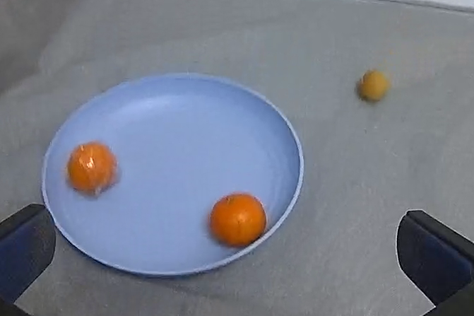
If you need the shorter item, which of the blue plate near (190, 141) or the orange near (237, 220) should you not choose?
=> the blue plate
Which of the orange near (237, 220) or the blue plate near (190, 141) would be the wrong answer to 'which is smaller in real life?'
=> the blue plate
